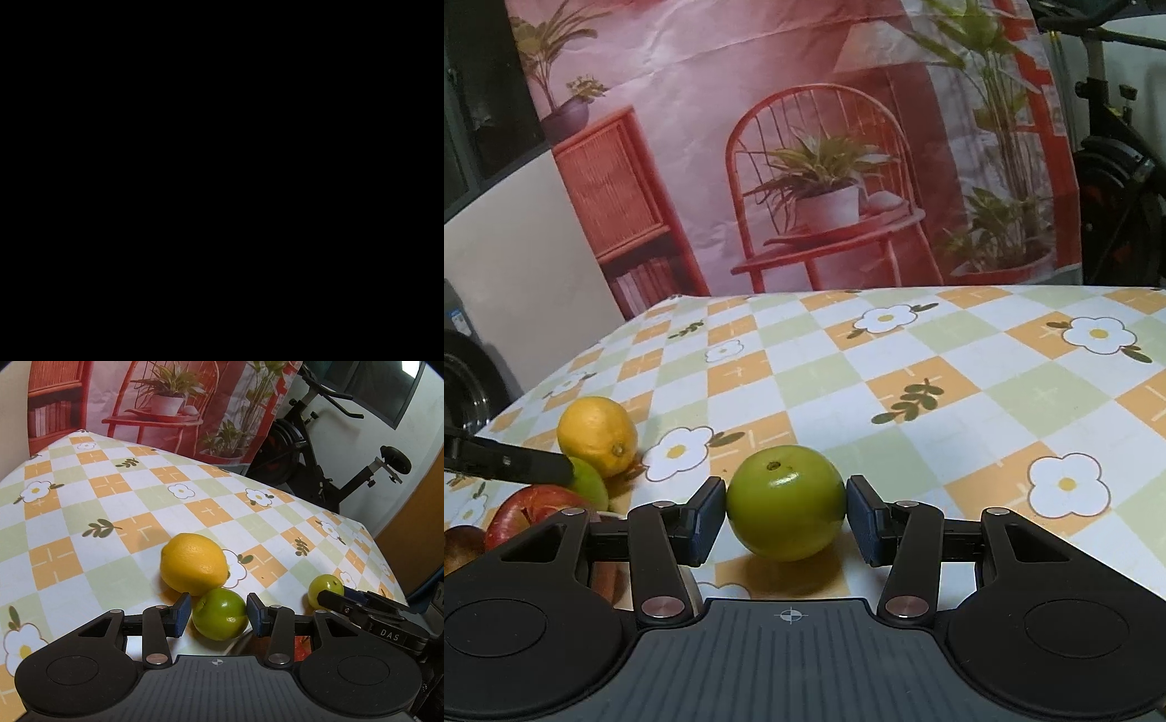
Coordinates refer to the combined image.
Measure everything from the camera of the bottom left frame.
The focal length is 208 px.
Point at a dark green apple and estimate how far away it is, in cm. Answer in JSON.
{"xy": [220, 614], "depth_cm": 15.5}
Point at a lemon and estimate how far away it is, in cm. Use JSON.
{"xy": [194, 563], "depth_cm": 17.3}
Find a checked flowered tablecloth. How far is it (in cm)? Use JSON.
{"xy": [116, 505], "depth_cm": 25.3}
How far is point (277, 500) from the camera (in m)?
0.422
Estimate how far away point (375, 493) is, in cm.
106.1
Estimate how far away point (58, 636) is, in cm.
12.7
